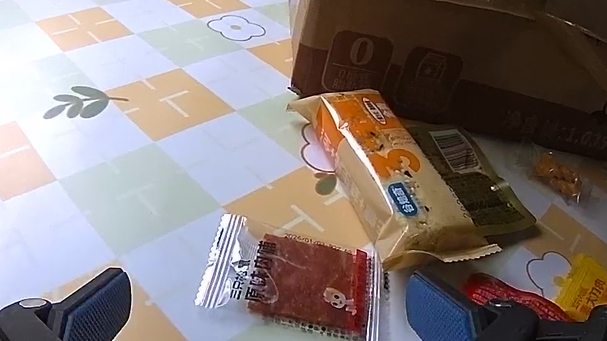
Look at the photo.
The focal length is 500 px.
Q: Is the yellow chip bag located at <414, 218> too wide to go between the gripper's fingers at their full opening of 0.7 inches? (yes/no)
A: yes
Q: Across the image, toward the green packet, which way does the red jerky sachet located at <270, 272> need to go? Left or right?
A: right
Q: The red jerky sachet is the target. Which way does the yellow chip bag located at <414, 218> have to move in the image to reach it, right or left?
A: left
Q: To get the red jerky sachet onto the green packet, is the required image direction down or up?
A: up
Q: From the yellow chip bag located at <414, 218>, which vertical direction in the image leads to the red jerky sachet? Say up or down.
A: down
